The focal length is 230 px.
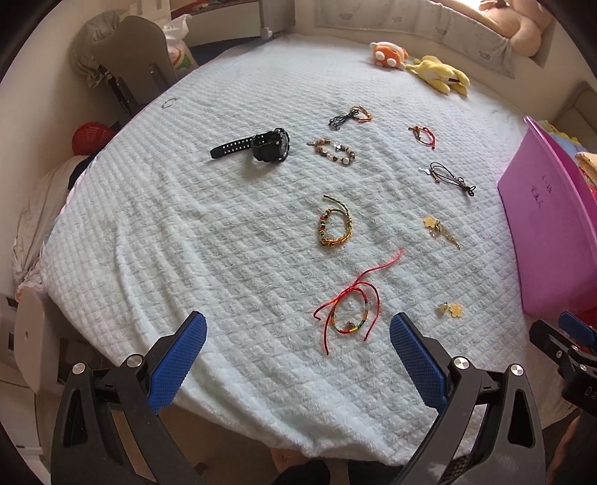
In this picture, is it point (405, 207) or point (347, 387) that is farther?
point (405, 207)

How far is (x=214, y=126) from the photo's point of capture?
40.9 centimetres

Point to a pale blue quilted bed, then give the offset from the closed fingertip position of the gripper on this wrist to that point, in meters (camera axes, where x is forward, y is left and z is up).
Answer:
(186, 243), offset (0.152, 0.151, 0.044)

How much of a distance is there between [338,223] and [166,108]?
1.889 ft

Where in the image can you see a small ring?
(170, 102)

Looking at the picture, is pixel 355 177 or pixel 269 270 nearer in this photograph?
pixel 269 270

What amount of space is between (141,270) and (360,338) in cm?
29.7

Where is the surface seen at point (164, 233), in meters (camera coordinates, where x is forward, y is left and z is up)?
(0.290, 0.195, 0.024)

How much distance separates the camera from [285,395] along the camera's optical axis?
0.202 metres

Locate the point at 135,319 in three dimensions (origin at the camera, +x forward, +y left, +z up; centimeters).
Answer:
(23.1, 21.2, -9.0)

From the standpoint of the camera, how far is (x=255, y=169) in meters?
0.346

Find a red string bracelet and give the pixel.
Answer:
(350,309)

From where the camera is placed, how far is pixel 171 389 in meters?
0.072

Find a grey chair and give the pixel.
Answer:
[141,75]

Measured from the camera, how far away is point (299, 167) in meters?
0.345

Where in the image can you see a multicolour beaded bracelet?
(333, 227)

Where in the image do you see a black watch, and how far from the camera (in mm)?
[261, 146], 324 mm

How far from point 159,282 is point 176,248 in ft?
0.169

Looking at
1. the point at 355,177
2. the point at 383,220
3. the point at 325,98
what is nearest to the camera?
the point at 383,220

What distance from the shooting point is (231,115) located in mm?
425

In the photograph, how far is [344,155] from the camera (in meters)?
0.365

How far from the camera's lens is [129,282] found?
0.255 metres

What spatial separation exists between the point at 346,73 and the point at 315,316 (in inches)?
27.66
